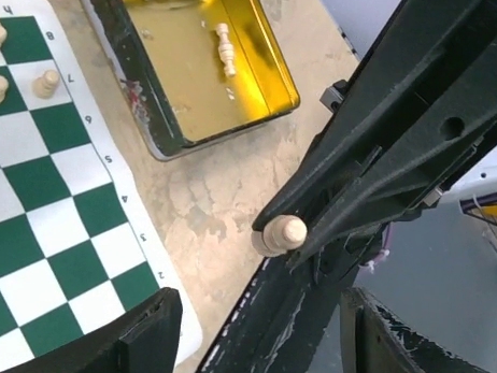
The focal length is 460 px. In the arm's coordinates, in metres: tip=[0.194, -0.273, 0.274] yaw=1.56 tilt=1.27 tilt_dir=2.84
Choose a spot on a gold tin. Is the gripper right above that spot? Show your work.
Gold tin: pixel (264, 58)
Spot straight below the gripper: (30, 339)
Gap right in the picture ≈ 0.179 m
Gap up in the picture ≈ 0.313 m
Picture right, in the arm's axes = (cos(yaw), sin(yaw)) = (cos(1.56), sin(1.56)) = (0.011, 1.000)
Picture up, in the arm's axes = (-sin(yaw), cos(yaw)) = (-1.000, 0.011)
Move = gap right · picture right + gap up · picture up = 0.179 · (0.011, 1.000) + 0.313 · (-1.000, 0.011) = (-0.311, 0.182) m
New position = tip + move = (0.194, -0.273) + (-0.311, 0.182) = (-0.117, -0.091) m
Distance to move = √((-0.311)² + 0.182²) = 0.360 m
Lined up (within 0.02 m)? 0.360 ≥ 0.02, so no
